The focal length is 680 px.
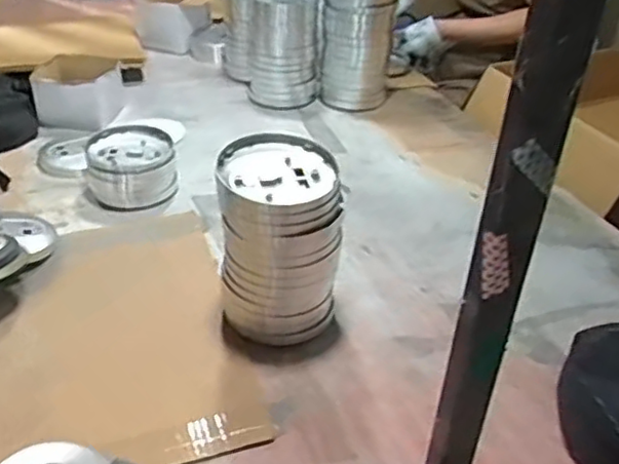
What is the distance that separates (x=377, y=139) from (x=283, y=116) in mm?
193

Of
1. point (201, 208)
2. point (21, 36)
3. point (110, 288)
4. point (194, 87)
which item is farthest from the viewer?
point (21, 36)

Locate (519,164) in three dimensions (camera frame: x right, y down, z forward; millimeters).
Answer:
(110, -35, 362)

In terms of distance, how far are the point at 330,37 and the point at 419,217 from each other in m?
0.454

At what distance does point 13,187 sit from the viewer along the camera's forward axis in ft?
3.485

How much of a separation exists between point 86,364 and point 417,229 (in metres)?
0.496

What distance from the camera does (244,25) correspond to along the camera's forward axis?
1277 mm

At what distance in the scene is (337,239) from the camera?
2.539 ft

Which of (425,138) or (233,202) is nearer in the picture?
(233,202)

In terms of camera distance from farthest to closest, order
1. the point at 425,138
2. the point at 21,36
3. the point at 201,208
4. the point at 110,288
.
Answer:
1. the point at 21,36
2. the point at 425,138
3. the point at 201,208
4. the point at 110,288

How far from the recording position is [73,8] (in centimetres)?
184.8

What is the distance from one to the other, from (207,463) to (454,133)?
718 mm

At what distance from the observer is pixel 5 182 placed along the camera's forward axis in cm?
107.0

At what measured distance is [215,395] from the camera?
73.4 cm

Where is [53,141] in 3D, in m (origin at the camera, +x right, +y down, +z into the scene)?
(-0.442, -0.157, 1.158)

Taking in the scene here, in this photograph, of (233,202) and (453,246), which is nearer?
(233,202)

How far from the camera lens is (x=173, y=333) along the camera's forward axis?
0.798 m

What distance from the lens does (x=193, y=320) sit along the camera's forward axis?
0.816 meters

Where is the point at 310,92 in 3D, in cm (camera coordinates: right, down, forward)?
(0.2, -27.0, 132.2)

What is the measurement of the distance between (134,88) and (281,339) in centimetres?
74.4

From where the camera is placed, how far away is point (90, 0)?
183.6 cm

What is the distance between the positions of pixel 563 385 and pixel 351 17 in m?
0.788

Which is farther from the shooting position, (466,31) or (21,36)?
(21,36)
